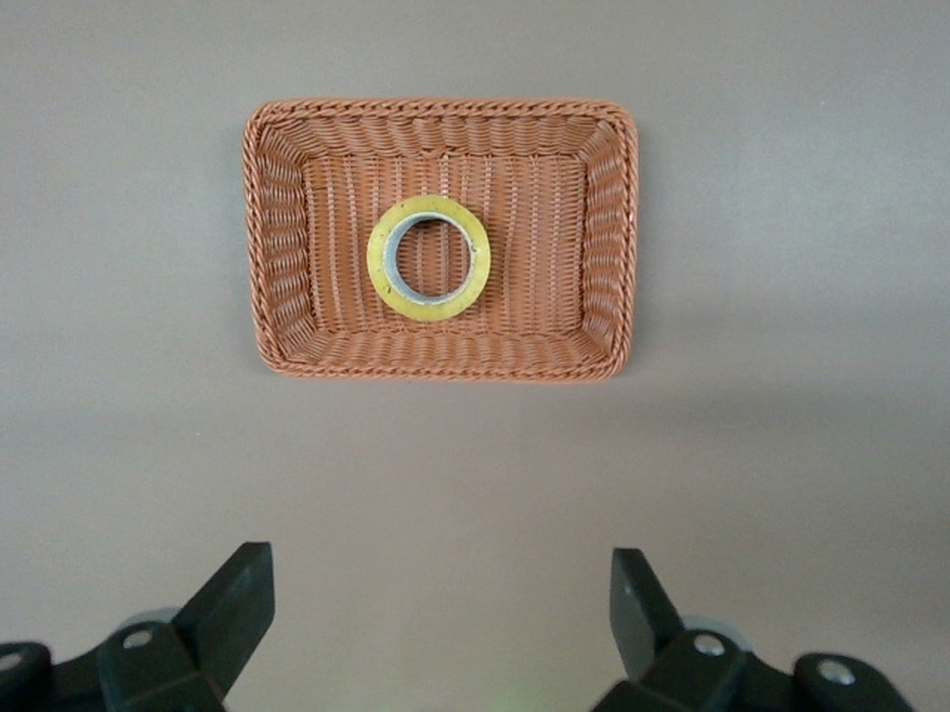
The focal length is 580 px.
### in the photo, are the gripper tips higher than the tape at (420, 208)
No.

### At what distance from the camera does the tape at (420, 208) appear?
20.2 inches.

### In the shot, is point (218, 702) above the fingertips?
No.

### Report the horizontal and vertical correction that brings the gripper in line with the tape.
1.7 inches left and 6.6 inches up.

